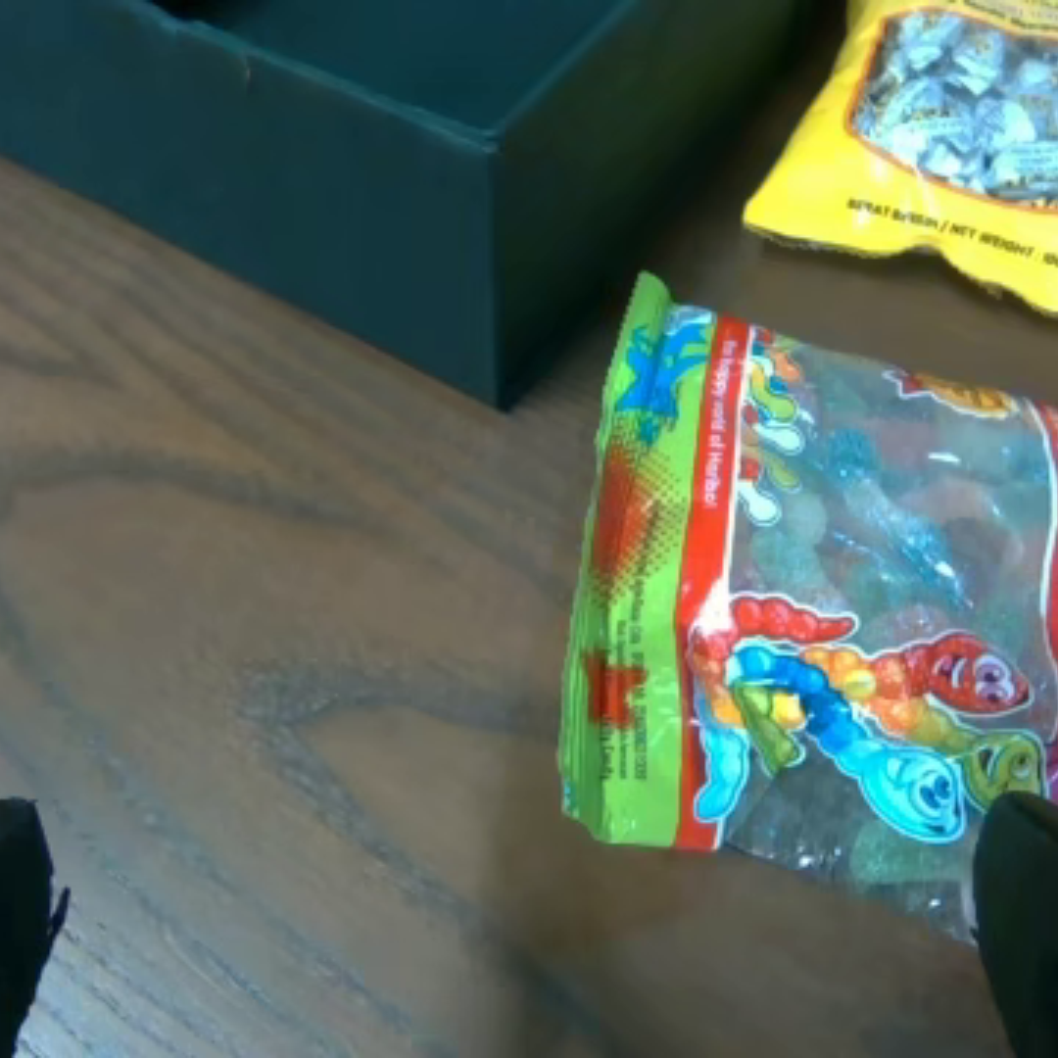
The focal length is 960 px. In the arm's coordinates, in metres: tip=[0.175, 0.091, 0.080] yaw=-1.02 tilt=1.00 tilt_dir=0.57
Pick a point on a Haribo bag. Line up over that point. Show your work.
Haribo bag: at (947, 630)
Spot straight below the gripper: (508, 994)
Offset right in the image ~ 0.082 m
Offset up in the image ~ 0.060 m
Image right, in the arm's axes = (cos(yaw), sin(yaw)) = (cos(-1.02), sin(-1.02)) = (0.523, -0.852)
Image up, in the arm's axes = (-sin(yaw), cos(yaw)) = (0.852, 0.523)
Move = offset right * image right + offset up * image up = 0.082 * (0.523, -0.852) + 0.060 * (0.852, 0.523) = (0.094, -0.038) m
Target = tip + move = (0.175, 0.091) + (0.094, -0.038) = (0.269, 0.053) m
Distance to move = sqrt(0.094**2 + (-0.038)**2) = 0.101 m
Already lined up (within 0.02 m)? 0.101 >= 0.02, so no
